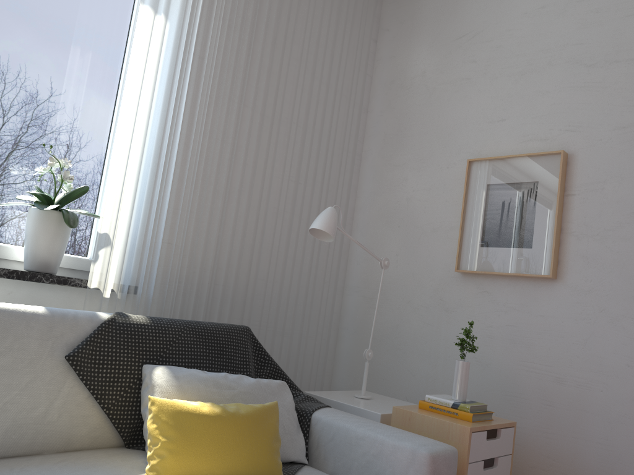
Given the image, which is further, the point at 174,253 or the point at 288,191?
the point at 288,191

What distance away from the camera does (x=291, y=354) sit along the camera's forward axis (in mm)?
2610

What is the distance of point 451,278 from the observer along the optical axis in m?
2.53

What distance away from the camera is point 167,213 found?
212cm

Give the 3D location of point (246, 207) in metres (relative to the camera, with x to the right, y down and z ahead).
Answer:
(-0.30, -0.17, 2.36)

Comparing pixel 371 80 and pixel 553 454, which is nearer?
pixel 553 454

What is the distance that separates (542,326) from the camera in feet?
7.25

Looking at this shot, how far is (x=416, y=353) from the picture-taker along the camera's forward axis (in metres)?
2.59

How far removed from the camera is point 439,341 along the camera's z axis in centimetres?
251

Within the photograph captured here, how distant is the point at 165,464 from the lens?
1361mm

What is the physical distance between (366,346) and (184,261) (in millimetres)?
1094

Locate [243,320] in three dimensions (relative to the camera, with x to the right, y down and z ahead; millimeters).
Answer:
(-320, 322, 2396)

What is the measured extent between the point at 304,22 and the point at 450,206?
1.11 m

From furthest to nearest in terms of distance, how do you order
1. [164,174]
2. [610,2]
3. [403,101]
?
1. [403,101]
2. [610,2]
3. [164,174]

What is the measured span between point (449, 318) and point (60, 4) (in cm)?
207

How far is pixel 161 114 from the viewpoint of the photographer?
2090mm

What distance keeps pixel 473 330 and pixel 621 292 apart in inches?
24.2

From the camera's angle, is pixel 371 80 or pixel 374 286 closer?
pixel 374 286

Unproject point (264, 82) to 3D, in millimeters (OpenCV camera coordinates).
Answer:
(-234, -727, 2424)

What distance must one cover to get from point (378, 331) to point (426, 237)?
0.53 metres

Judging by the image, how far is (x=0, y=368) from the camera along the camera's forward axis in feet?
4.63

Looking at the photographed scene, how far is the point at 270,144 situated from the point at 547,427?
5.35ft

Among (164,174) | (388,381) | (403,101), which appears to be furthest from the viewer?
(403,101)
